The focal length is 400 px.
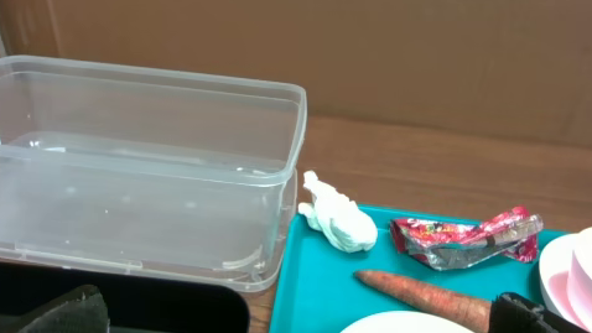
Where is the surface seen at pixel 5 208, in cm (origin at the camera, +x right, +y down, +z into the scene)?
(-23.0, 3.3, 31.8)

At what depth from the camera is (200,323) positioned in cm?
26.6

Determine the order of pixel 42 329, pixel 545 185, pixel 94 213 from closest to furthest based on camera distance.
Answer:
1. pixel 42 329
2. pixel 94 213
3. pixel 545 185

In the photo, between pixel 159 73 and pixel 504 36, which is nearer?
pixel 159 73

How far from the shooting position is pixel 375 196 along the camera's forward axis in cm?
43.5

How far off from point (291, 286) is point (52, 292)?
0.532 ft

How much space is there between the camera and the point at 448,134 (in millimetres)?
592

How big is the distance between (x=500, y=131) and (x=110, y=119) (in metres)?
0.538

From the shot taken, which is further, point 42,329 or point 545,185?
point 545,185

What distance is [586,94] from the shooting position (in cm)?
56.0

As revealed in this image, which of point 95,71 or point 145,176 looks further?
point 95,71

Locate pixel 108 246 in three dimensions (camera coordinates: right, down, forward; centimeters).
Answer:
(-15.0, 6.4, 32.2)

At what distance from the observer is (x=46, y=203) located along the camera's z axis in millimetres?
309

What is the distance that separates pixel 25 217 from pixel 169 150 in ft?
0.573

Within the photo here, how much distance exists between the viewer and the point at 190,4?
0.561 metres

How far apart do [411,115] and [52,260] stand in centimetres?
49.0

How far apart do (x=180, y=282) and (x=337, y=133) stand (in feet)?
1.172

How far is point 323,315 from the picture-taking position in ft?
0.962

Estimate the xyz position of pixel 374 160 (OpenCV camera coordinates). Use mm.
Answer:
(99, -8, 505)

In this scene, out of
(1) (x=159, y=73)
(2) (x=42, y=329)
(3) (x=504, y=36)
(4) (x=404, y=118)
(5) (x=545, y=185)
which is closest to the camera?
(2) (x=42, y=329)

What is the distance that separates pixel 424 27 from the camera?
0.542 meters

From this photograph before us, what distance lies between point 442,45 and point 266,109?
286mm

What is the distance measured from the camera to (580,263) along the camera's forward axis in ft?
0.936
